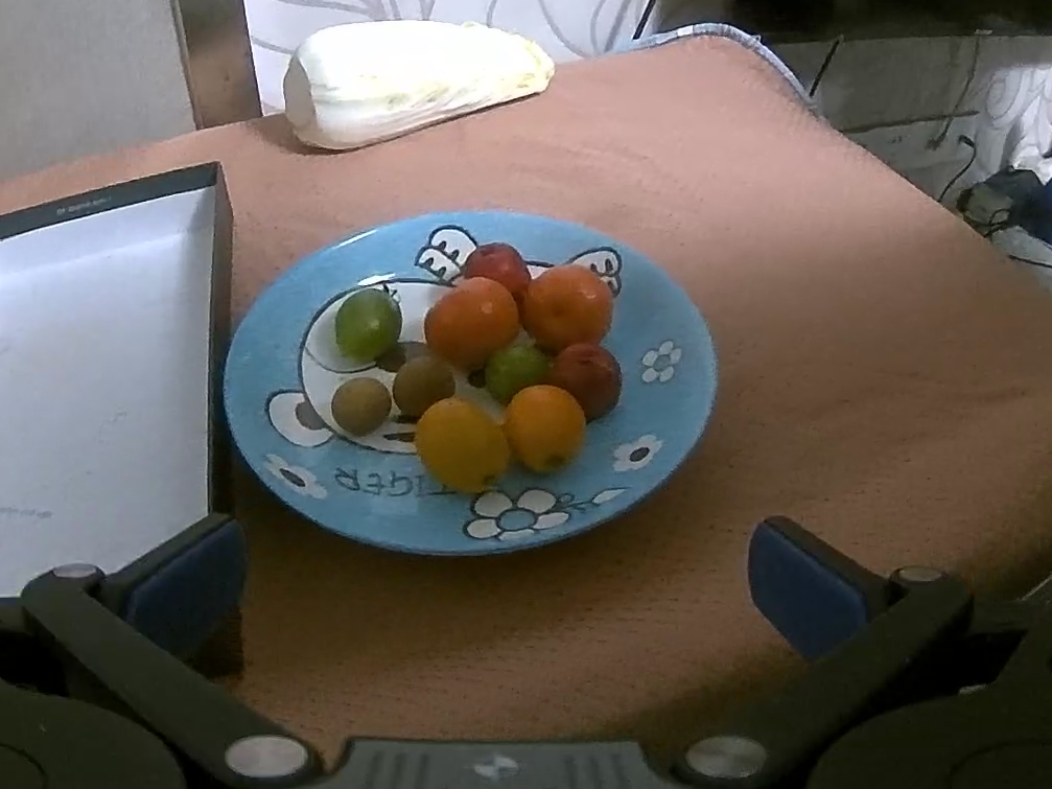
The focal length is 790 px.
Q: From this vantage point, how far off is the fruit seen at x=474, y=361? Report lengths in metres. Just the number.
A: 0.334
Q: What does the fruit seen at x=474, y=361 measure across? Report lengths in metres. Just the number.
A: 0.042
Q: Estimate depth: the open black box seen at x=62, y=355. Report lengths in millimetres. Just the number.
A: 367
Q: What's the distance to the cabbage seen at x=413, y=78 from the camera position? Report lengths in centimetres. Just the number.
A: 50.2
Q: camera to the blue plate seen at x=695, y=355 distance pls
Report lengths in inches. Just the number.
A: 12.6
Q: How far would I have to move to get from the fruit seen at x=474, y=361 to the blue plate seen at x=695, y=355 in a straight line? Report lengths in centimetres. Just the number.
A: 9.3
